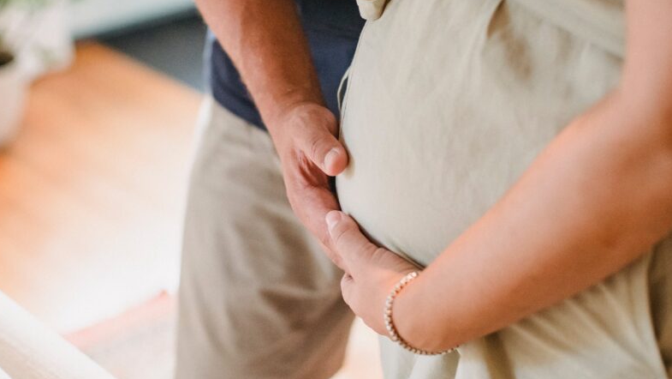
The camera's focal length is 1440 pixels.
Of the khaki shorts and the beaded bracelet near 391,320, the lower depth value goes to the beaded bracelet.
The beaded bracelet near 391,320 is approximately 0.06 m in width.
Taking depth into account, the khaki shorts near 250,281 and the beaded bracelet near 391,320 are 0.35 m apart.
